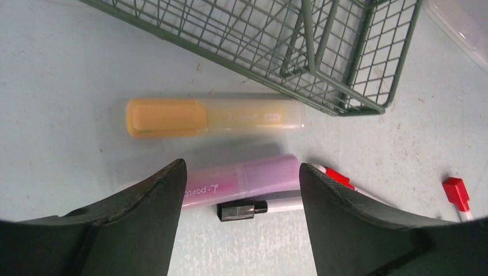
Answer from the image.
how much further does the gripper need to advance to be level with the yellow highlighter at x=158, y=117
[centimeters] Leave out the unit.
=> 1.8
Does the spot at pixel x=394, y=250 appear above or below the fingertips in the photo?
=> below
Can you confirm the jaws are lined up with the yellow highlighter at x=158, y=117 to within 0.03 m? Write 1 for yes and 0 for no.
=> 0
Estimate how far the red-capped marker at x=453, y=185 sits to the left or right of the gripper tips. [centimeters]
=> right: 20.2
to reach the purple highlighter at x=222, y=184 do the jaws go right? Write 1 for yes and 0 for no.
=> 0
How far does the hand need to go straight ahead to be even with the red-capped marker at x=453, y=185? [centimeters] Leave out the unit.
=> 3.4
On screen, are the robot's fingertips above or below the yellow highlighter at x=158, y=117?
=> below
